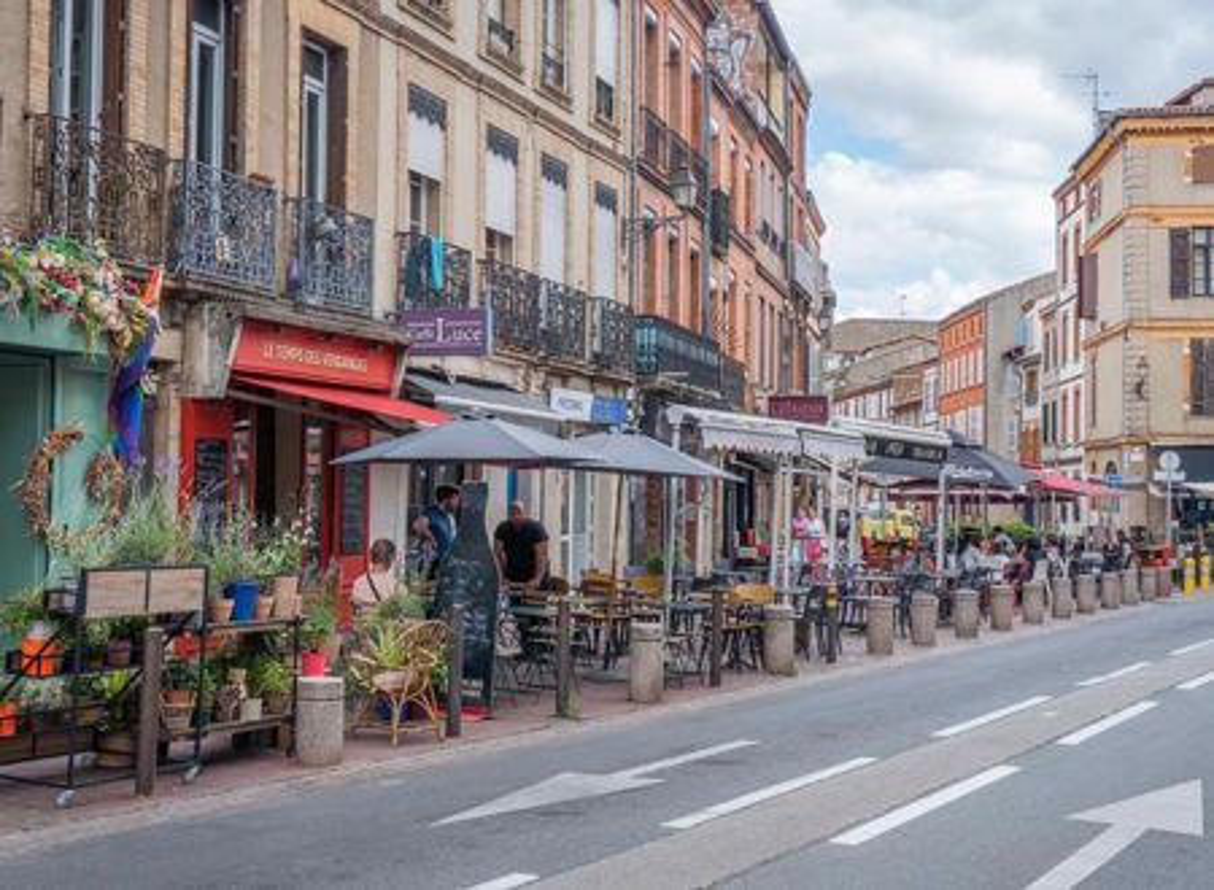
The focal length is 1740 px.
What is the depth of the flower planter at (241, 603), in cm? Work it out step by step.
Endpoints: (243, 580), (243, 622)
Physical span ~ 26.9 cm
Span in the image = 622 - 580 = 42 px
Depth = focal length * physical span / span in the image = 1740 * 26.9 / 42 = 1114.4 cm
